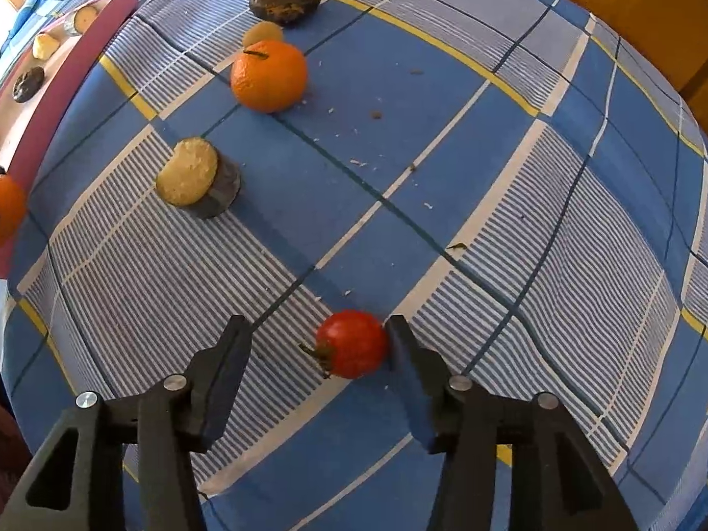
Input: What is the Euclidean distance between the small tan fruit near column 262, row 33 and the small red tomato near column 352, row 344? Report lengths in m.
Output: Roughly 0.171 metres.
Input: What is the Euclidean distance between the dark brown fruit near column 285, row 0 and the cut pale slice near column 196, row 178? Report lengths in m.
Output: Roughly 0.137 metres.
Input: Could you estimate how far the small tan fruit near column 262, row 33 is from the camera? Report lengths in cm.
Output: Roughly 15.5 centimetres from the viewpoint.
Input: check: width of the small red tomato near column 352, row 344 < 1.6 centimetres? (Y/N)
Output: N
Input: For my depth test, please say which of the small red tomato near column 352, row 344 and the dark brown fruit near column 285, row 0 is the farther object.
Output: The dark brown fruit is the more distant one.
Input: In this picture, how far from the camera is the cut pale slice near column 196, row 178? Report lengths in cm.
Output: Depth: 12.6 centimetres.
